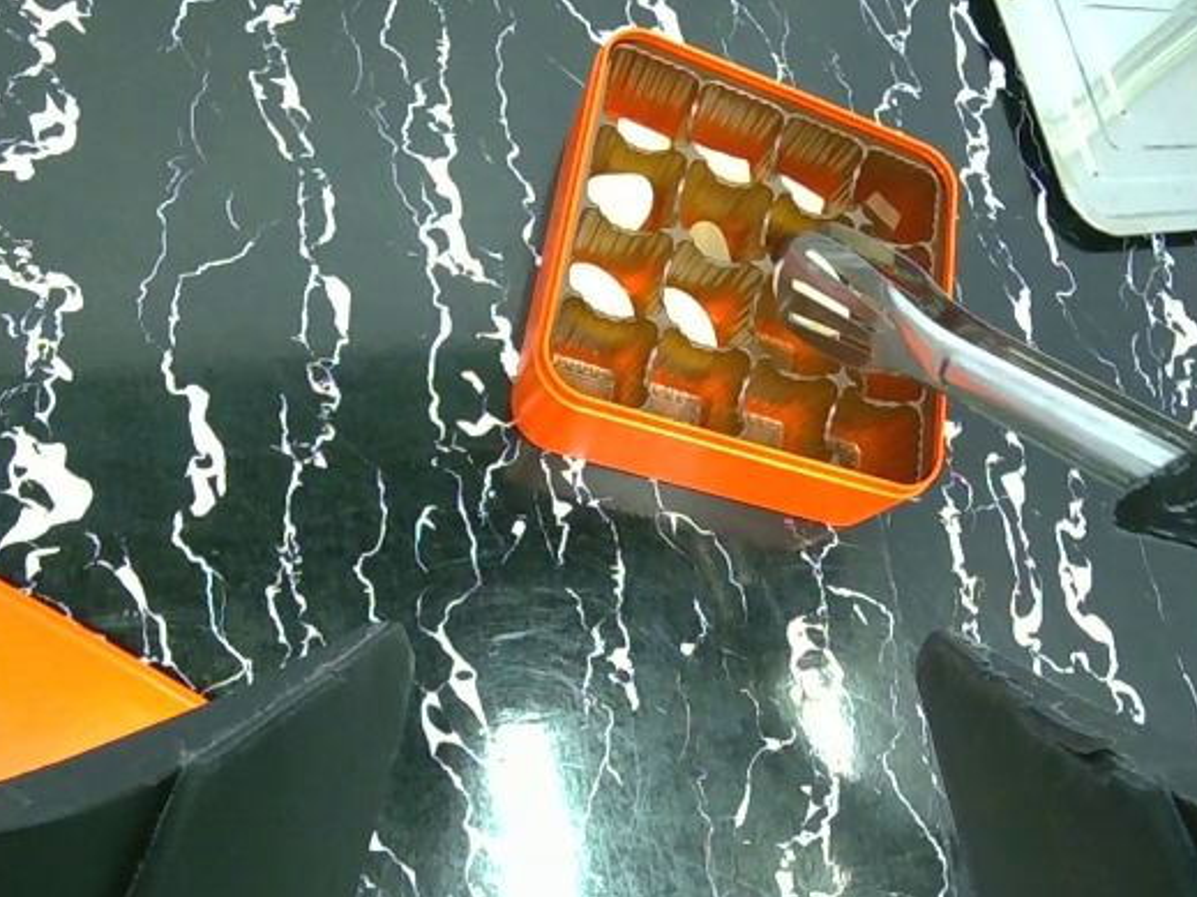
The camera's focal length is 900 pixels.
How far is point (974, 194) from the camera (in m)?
0.521
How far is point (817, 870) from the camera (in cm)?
39.5
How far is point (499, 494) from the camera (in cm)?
38.3
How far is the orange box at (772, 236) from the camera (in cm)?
42.5
